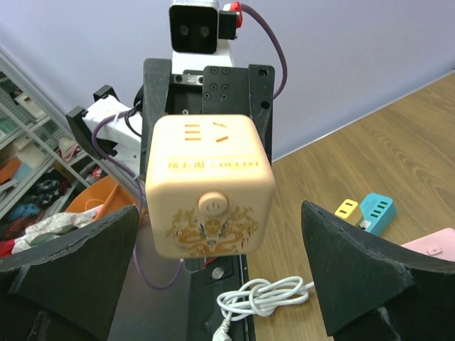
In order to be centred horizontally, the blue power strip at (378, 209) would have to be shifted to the left.
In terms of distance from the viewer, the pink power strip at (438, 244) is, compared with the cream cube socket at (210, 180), farther.
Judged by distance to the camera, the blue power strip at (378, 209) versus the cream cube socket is farther.
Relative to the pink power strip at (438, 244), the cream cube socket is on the left in the image.
